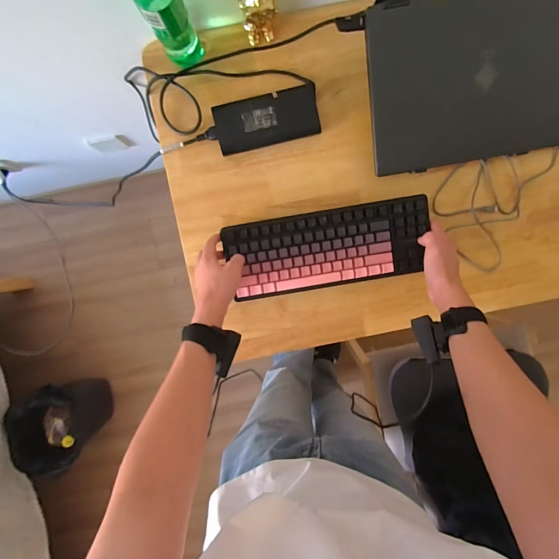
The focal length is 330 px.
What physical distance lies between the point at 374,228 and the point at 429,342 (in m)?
0.208

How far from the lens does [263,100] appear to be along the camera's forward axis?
22.56 inches

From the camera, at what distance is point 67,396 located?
1.181 meters

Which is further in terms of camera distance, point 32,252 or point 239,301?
point 32,252

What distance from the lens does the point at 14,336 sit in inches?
52.11

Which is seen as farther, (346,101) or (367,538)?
(346,101)

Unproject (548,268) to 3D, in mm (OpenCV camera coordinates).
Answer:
(492, -22, 594)

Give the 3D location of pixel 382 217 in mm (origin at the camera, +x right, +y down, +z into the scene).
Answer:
(177, -108, 563)

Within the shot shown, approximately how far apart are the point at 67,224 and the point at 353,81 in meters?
1.165

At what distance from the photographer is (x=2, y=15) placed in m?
1.145

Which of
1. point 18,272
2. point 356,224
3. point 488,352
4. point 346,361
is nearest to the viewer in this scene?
point 488,352

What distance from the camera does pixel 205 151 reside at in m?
0.598

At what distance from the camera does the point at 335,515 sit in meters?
0.364

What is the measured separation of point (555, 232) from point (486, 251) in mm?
131

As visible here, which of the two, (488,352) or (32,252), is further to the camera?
(32,252)

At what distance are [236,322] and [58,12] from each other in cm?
143.6

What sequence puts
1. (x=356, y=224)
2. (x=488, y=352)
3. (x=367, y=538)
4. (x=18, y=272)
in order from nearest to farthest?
(x=367, y=538)
(x=488, y=352)
(x=356, y=224)
(x=18, y=272)

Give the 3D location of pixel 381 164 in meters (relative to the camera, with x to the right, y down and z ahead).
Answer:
(0.222, -0.249, 0.706)

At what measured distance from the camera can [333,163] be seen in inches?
23.58

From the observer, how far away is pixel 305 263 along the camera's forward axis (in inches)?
22.95

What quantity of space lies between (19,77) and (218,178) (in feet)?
4.381

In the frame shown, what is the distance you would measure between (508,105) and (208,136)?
52.0 cm

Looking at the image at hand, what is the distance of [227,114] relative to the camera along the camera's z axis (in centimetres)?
57.6
